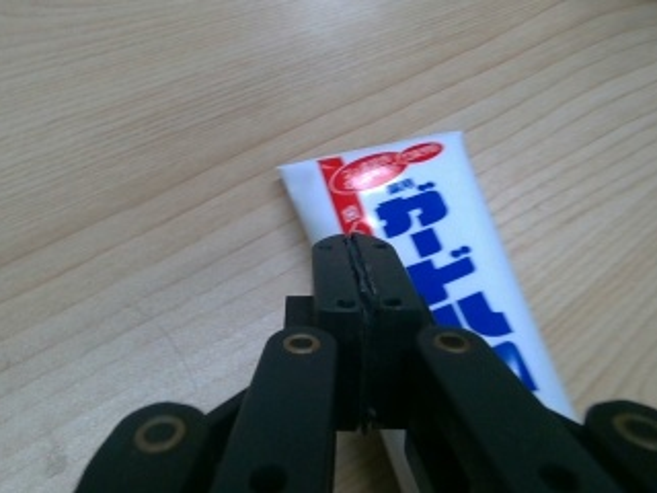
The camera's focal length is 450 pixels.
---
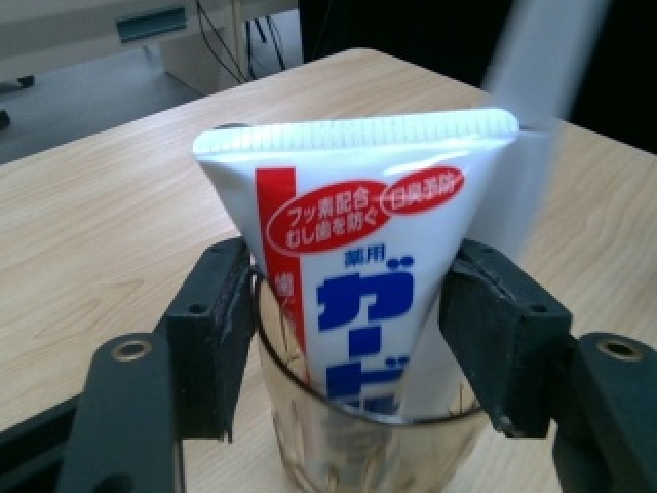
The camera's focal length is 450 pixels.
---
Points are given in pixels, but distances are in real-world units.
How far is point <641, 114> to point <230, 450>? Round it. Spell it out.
Eighty-two centimetres

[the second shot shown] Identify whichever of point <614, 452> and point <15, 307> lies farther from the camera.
Point <15, 307>

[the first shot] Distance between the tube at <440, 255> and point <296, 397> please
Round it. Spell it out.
Nine centimetres

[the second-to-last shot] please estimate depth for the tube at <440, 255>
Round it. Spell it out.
Fourteen centimetres

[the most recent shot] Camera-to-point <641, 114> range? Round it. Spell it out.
Seventy-three centimetres

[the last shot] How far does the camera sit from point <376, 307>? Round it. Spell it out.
Nine centimetres

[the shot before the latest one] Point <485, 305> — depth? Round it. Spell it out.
Thirteen centimetres

